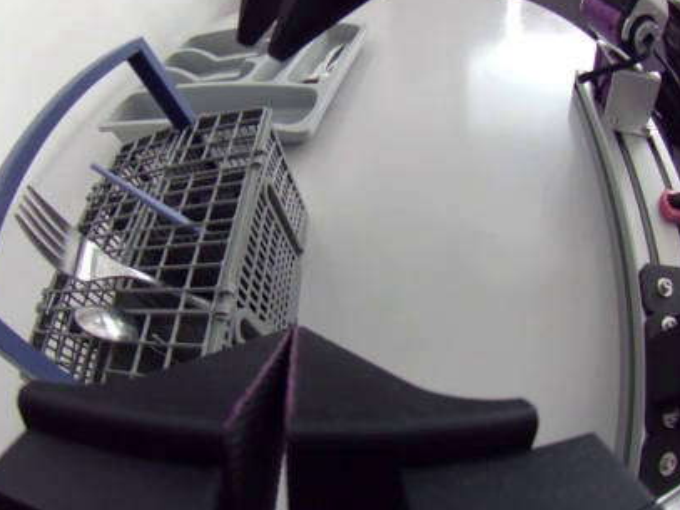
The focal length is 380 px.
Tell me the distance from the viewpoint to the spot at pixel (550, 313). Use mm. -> 253 millimetres
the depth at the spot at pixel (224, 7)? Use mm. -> 1024 millimetres
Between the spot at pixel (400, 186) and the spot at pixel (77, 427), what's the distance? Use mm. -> 339 millimetres
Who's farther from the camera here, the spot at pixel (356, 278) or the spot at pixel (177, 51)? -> the spot at pixel (177, 51)
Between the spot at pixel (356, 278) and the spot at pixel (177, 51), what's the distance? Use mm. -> 553 millimetres
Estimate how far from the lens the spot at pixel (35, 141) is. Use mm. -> 123 millimetres
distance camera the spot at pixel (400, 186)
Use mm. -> 351 millimetres
